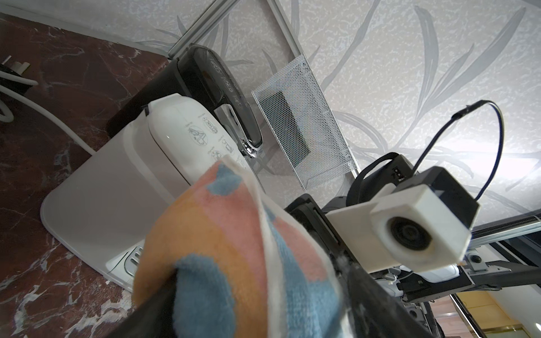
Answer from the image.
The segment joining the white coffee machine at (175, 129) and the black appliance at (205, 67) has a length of 16.3 cm.
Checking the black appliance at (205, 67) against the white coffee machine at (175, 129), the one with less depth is the white coffee machine.
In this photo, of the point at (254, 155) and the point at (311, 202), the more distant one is the point at (254, 155).
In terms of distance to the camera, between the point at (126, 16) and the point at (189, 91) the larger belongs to the point at (126, 16).
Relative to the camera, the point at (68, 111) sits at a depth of 32.1 cm.
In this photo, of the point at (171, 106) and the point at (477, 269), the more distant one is the point at (477, 269).
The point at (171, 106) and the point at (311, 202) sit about 16.2 cm from each other.
